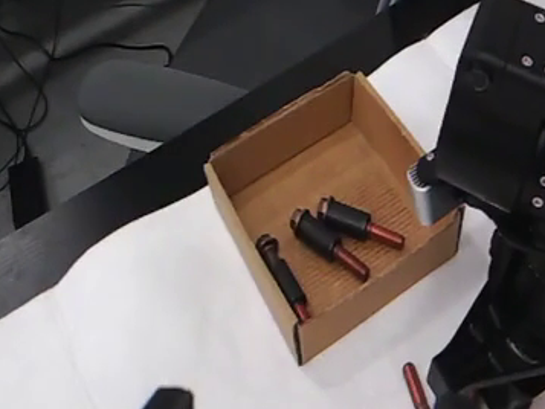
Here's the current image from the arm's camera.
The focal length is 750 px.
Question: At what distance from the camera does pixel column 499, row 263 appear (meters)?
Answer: About 0.393 meters

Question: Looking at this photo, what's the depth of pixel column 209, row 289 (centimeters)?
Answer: About 54.6 centimeters

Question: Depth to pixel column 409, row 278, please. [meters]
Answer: About 0.511 meters

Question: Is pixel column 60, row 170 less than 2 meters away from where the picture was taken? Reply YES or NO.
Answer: YES

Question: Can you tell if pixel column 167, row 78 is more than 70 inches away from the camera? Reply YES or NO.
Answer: NO

